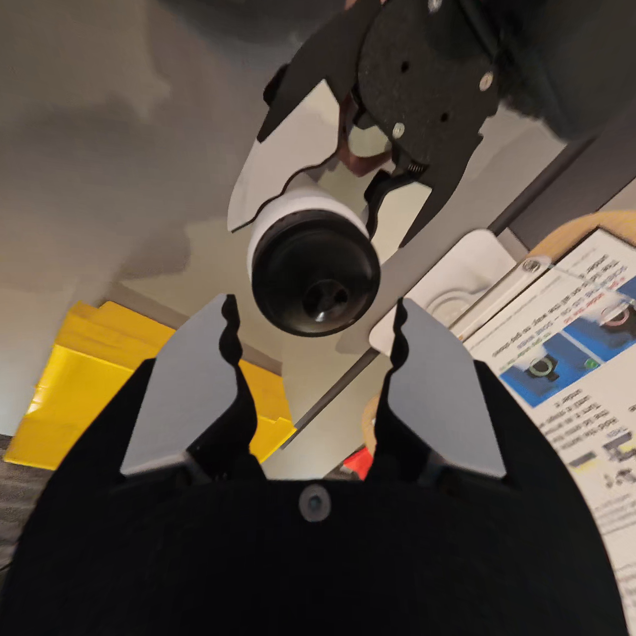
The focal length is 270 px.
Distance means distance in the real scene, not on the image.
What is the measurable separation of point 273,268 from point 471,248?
13.44 inches

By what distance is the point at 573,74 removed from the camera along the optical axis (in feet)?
0.207

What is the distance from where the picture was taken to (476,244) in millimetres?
361

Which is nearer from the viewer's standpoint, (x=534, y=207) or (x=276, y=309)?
(x=276, y=309)

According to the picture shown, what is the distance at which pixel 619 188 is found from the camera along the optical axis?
0.349m

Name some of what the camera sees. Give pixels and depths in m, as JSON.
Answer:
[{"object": "bright yellow plastic bin", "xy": [86, 382], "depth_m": 0.391}]

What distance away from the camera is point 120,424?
6.6 centimetres

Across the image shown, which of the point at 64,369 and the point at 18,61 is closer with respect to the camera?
the point at 18,61

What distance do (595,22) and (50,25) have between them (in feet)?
1.128

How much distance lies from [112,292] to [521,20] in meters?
0.402

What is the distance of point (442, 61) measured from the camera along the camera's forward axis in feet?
0.387

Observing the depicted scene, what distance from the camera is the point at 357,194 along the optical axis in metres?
0.307

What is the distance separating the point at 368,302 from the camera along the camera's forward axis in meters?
0.141

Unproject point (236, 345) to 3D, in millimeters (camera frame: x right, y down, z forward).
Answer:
(-30, 10, 98)

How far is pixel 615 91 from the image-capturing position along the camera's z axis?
6.4 cm

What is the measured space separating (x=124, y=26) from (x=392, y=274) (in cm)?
34.7

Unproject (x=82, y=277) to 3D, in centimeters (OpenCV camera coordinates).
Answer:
(-27.5, -4.8, 31.2)

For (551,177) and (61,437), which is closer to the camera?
(551,177)
